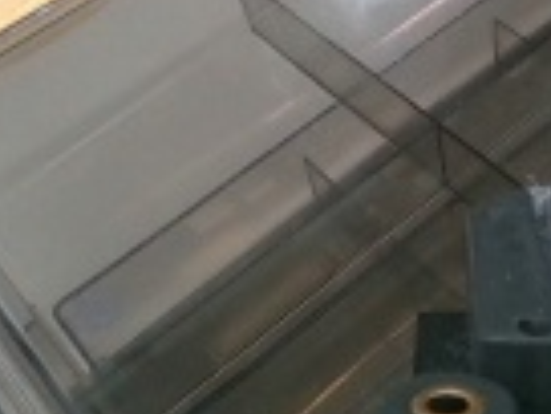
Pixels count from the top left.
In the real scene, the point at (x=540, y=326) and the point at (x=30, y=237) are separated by 14.7 cm, point to point.
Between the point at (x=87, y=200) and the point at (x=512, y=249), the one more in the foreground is the point at (x=512, y=249).
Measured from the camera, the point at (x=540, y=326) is 7.9 cm away.
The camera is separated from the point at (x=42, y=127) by 18.8 cm.
